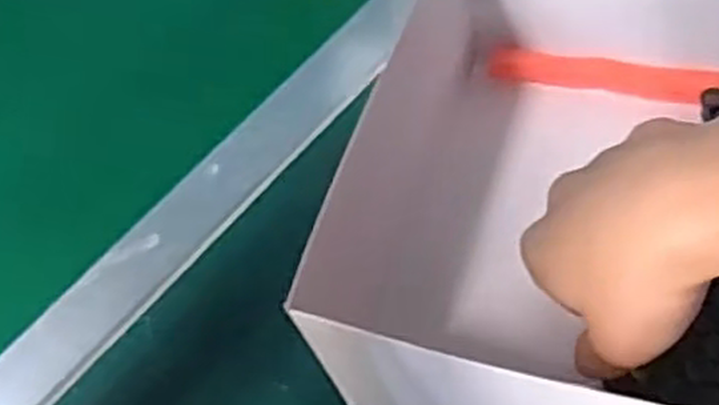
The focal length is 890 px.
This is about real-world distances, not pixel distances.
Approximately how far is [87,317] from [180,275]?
0.047m

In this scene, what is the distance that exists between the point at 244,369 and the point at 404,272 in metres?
0.085

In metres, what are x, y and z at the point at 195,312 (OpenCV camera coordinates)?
(-0.075, 0.051, 0.430)

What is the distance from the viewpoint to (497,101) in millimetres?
460

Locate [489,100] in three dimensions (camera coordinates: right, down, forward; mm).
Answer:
(68, -53, 460)

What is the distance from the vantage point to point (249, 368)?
0.410m

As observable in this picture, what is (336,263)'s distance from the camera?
0.336m

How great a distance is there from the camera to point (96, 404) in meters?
0.418

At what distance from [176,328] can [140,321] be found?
1.9 cm

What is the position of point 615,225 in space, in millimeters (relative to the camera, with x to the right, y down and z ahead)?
(78, 7, 264)

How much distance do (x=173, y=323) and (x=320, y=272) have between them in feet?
0.435

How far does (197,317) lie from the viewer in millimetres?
429

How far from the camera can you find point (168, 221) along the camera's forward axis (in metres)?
0.465

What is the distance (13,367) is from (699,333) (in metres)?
0.311

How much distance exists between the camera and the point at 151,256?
45.4cm

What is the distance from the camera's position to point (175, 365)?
420 mm

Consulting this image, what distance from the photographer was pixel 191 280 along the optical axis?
1.449 feet
